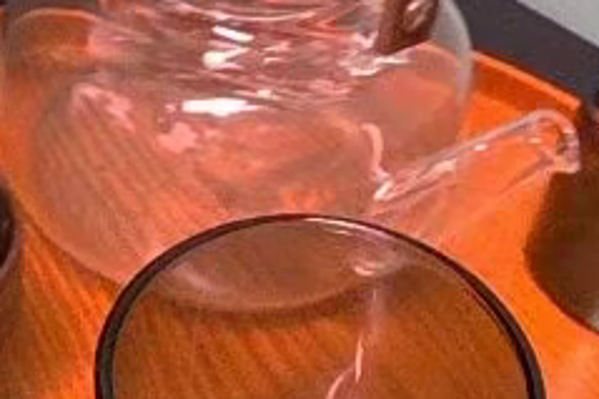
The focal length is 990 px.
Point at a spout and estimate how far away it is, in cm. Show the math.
Pixel: (447, 189)
Opposite edges: (458, 146), (490, 209)
Size in the image = sqrt((490 - 458)**2 + (209 - 146)**2) = 71 px
True size ~ 1.8 cm
Distance = focal length * true size / size in the image = 990 * 1.8 / 71 = 25.1 cm
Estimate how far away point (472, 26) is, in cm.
45.7
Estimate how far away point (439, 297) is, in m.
0.18
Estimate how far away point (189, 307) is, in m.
0.18
